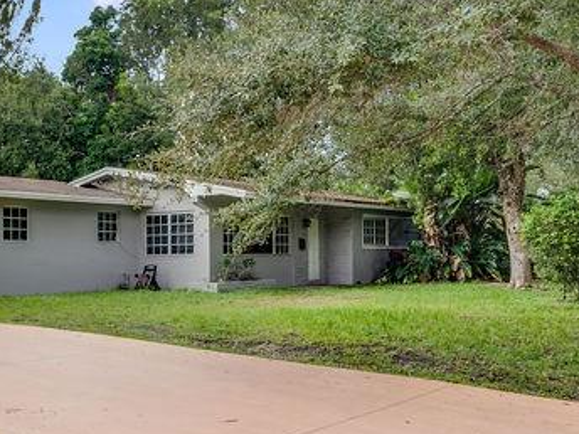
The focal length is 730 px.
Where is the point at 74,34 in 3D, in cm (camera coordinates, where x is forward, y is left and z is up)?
(3127, 930, 801)

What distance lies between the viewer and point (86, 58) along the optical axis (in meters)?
30.2

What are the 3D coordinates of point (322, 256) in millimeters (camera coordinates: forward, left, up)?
(20971, -690, -1103)

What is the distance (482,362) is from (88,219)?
1136 centimetres

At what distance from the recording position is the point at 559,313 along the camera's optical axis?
473 inches

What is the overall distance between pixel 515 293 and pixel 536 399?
400 inches

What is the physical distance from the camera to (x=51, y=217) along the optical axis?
15.9 metres

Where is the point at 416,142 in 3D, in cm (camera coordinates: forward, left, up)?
(894, -126, 80)

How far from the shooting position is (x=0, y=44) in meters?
29.8

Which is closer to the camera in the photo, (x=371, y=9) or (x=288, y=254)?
(x=371, y=9)

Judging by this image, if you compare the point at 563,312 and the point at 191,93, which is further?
the point at 563,312

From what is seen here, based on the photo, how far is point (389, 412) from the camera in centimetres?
551

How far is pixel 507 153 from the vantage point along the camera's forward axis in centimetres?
1075

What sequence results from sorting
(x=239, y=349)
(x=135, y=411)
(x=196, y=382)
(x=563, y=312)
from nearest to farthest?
1. (x=135, y=411)
2. (x=196, y=382)
3. (x=239, y=349)
4. (x=563, y=312)

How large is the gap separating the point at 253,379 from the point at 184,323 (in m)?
3.90

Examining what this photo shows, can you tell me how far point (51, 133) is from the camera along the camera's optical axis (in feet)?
84.5

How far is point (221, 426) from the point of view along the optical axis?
4.85 m

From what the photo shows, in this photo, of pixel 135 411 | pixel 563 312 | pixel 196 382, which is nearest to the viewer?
pixel 135 411

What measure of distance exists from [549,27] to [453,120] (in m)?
2.03

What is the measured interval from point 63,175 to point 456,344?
19728 mm

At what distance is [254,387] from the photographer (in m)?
6.20

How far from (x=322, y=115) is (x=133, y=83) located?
1988 cm

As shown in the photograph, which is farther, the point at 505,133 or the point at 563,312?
the point at 563,312
